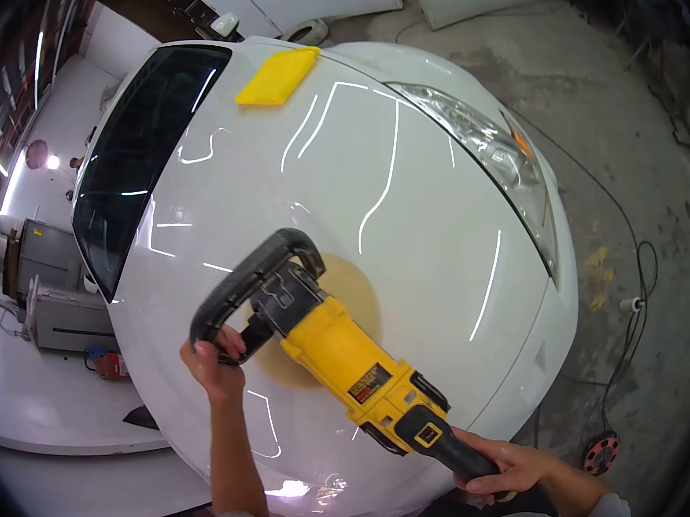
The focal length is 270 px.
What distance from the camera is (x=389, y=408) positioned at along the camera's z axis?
23.6 centimetres

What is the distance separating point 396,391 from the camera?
0.246 metres

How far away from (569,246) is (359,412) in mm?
601

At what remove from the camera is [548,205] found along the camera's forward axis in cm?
47.8

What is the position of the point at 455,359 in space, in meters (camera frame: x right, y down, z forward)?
(0.418, 0.384, 0.916)

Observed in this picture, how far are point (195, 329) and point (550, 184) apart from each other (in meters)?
0.727

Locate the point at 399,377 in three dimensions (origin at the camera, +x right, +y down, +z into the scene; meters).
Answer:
(0.056, 0.124, 0.257)

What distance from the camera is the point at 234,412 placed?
0.286 metres

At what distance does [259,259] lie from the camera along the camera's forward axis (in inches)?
9.45

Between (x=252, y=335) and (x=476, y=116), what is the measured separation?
2.070 feet

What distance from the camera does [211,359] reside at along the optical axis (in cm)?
22.9

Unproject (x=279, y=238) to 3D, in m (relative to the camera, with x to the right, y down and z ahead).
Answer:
(-0.062, -0.019, 0.249)

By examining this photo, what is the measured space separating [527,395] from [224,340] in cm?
63.9

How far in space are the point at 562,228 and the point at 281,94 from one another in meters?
0.746

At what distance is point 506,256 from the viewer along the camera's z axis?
2.488 feet

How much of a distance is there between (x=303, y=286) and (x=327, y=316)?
0.049 m

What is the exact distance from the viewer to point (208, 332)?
0.767 feet

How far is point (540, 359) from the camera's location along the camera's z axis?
1.484 ft
